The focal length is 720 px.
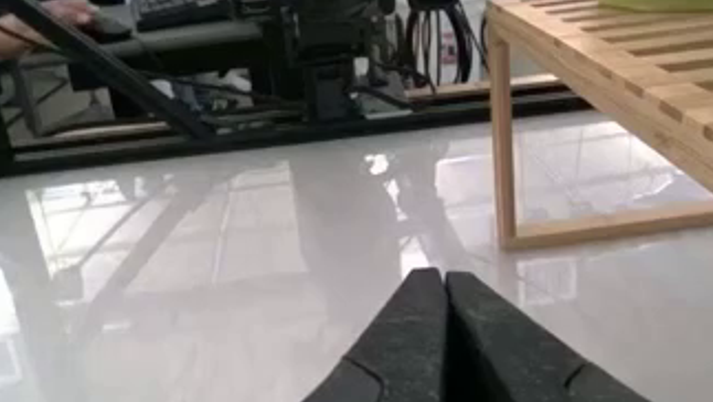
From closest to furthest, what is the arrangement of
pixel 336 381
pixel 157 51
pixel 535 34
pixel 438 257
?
pixel 336 381 → pixel 535 34 → pixel 438 257 → pixel 157 51

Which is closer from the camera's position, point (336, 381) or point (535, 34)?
point (336, 381)

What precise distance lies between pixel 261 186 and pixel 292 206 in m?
0.060

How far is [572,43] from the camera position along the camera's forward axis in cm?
28.7

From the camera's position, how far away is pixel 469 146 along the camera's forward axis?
700 mm

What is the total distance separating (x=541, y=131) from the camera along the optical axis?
72.8cm

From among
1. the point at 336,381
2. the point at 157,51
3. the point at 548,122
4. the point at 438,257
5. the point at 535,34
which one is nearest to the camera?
the point at 336,381

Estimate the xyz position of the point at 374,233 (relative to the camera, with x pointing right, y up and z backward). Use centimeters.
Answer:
(1.4, -2.4, -55.5)

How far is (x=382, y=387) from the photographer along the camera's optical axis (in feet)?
0.227

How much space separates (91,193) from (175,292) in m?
0.232

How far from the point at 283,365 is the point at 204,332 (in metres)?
0.068

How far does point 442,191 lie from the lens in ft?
2.011

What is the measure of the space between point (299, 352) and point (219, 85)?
2.489 feet

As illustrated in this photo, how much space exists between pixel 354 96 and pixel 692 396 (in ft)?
1.646

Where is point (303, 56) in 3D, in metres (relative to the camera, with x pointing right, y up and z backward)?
(-0.054, 0.149, -0.734)

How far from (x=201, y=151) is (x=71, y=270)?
0.245 meters

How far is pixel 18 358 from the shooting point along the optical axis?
444 millimetres

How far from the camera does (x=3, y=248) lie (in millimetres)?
588

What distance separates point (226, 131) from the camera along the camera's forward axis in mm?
771

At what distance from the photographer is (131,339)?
45.3 centimetres

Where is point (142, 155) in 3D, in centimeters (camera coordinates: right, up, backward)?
(-22.5, 4.8, -75.7)

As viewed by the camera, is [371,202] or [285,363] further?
[371,202]

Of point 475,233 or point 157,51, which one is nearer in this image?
point 475,233
